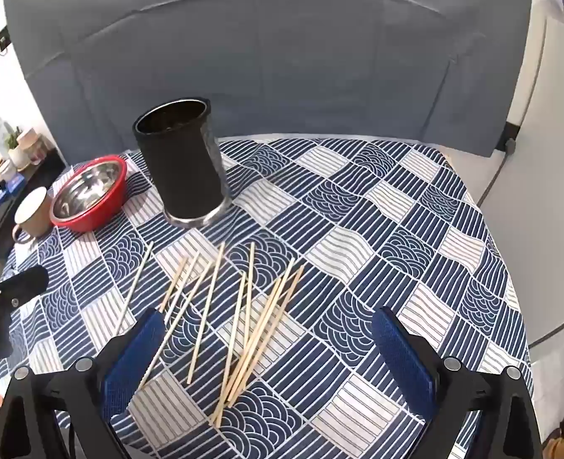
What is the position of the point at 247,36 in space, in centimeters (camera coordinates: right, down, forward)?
(-5.2, -32.8, 34.5)

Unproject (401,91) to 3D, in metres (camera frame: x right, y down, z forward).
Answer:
(0.238, -0.271, 0.416)

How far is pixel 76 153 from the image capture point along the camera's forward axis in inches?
19.71

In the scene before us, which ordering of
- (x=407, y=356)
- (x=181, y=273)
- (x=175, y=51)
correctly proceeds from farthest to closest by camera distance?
(x=175, y=51)
(x=181, y=273)
(x=407, y=356)

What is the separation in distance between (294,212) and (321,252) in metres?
0.079

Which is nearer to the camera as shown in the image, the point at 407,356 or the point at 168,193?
the point at 407,356

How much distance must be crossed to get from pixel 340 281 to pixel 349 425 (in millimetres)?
173

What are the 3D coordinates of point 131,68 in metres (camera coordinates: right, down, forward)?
(-0.283, -0.316, 0.361)

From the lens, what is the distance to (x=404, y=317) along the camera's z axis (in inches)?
10.92

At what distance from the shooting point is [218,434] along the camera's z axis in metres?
0.196

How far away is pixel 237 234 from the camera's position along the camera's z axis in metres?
0.358

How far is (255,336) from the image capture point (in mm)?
265

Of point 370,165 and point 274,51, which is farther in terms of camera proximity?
point 370,165

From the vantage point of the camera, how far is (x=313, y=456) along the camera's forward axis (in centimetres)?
18.2

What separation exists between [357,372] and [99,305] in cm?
34.5

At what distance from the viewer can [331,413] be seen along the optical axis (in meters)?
0.213

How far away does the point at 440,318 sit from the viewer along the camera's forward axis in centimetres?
27.3

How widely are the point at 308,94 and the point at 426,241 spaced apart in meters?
0.331

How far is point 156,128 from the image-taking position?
0.317 meters

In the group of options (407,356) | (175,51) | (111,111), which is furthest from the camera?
(111,111)

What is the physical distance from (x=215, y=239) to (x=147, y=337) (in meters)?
0.273

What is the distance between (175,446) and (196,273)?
22.2cm

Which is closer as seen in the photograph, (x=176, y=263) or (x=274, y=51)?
(x=176, y=263)
